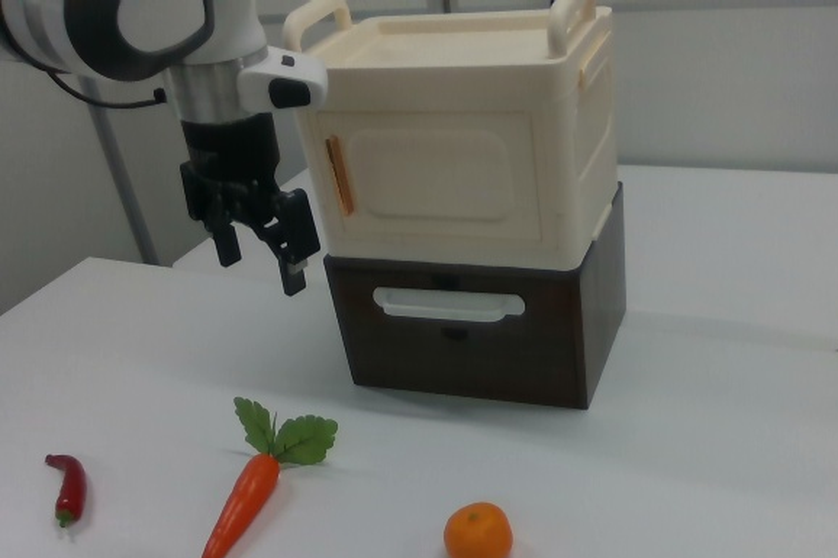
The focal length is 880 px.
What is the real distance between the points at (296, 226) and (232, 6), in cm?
18.1
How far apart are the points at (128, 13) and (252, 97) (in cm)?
13.1
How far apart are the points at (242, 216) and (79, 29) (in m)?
0.225
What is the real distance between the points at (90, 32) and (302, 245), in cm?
24.8
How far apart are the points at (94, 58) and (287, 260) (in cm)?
24.1
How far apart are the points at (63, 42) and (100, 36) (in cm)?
2.9
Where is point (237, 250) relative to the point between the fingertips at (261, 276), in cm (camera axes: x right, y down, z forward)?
-2.9, -2.7, 2.2
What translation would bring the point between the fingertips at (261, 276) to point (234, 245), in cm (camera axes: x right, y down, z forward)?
-3.1, -3.1, 1.7
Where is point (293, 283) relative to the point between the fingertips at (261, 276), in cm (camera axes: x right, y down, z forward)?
3.8, 1.0, -4.1
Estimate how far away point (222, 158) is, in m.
0.730
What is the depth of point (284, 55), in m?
0.729
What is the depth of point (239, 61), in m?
0.687
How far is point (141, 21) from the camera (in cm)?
59.5
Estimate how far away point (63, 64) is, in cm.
62.2
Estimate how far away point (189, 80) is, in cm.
68.6
